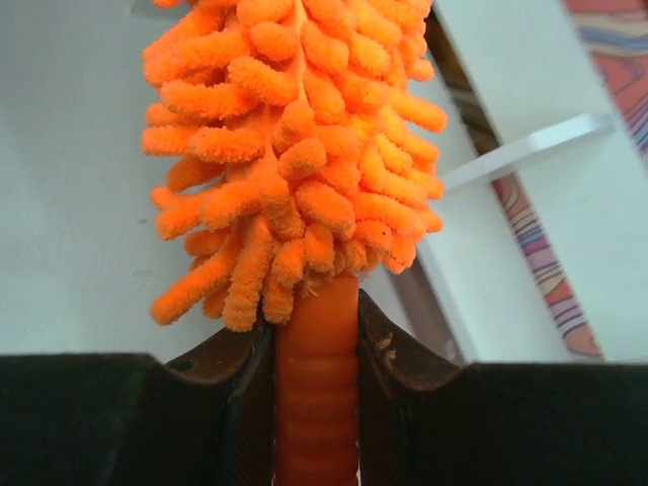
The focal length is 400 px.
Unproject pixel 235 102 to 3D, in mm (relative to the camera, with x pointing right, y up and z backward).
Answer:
(-20, 34, -93)

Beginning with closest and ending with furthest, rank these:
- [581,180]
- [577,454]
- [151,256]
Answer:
1. [577,454]
2. [581,180]
3. [151,256]

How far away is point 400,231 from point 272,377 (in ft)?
0.168

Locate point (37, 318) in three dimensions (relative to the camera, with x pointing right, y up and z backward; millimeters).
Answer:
(-235, -59, -327)

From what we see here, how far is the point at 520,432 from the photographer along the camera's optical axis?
0.031m

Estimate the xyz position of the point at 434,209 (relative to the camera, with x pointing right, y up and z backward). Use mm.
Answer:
(84, 29, -299)

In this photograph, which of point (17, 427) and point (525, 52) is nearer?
point (17, 427)

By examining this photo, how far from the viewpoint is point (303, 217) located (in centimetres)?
9.9

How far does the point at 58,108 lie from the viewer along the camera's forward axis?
0.397m

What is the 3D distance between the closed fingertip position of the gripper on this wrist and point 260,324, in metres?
0.049

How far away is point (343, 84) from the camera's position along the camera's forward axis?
0.320ft

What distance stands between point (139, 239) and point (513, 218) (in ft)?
1.230

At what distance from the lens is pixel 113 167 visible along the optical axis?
1.354 ft

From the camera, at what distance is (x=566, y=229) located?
0.339 m

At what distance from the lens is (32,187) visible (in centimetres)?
35.8

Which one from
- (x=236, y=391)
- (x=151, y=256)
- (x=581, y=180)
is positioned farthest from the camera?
(x=151, y=256)

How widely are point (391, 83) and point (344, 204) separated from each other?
1.66 inches

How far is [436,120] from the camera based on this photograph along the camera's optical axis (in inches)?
4.72

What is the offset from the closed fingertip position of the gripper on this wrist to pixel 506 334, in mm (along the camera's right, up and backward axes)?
(142, -49, -156)

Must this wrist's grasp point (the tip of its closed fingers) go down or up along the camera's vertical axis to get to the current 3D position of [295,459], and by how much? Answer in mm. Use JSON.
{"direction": "down", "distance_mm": 39}

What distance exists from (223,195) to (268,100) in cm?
2.4

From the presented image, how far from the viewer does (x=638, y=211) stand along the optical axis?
303 millimetres

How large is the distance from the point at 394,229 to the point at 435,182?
25 millimetres

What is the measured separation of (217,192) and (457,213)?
26.2 cm

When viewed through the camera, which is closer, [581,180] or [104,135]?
[581,180]

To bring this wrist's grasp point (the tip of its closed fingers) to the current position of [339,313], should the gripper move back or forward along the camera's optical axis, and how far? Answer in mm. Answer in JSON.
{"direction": "back", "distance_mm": 42}

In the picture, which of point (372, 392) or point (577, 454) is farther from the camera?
point (372, 392)
